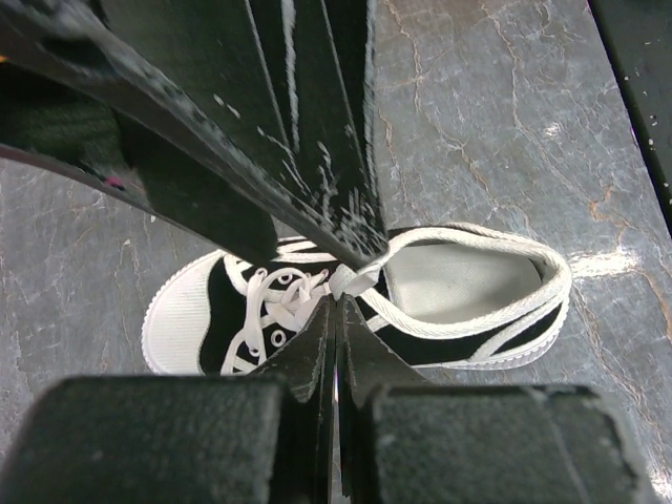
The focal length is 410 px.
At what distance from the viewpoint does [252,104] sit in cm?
8.3

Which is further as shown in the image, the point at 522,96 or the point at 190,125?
the point at 522,96

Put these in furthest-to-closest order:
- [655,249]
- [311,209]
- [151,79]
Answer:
[655,249], [311,209], [151,79]

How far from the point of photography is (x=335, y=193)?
10.0 cm

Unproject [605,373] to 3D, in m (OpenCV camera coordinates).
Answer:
(0.152, 0.069, 0.235)

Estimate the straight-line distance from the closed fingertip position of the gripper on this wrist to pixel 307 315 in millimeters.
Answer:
53

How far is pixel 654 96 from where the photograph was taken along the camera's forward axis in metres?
0.283

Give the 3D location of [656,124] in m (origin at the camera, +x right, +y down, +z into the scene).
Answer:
(0.214, -0.088, 0.277)

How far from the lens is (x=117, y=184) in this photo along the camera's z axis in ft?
0.391

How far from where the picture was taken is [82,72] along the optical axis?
62mm

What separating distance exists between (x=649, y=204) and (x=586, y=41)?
136 millimetres

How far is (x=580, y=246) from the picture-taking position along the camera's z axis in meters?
0.260

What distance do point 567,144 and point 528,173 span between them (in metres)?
0.035

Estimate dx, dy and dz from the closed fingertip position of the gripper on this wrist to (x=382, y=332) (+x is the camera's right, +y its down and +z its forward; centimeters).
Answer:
(2.0, 1.7, 3.6)

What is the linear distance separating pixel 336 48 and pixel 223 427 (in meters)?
0.091

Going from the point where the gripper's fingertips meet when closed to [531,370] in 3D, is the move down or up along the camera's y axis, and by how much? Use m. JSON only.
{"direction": "down", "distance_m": 0.050}

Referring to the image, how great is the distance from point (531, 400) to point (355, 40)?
0.088m

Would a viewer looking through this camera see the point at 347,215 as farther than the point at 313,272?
No

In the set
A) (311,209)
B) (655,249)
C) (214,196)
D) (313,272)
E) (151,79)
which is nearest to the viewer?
(151,79)

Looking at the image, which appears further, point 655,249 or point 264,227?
point 655,249

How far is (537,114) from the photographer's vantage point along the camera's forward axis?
29.3 centimetres

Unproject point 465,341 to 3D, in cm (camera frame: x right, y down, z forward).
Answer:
(5.6, 4.0, 18.7)

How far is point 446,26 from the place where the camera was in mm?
330

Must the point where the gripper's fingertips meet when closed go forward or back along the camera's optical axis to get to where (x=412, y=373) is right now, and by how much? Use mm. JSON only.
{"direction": "back", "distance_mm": 66}

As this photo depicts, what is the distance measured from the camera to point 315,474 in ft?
0.207

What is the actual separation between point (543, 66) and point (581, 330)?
0.196 meters

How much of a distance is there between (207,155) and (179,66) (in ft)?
0.053
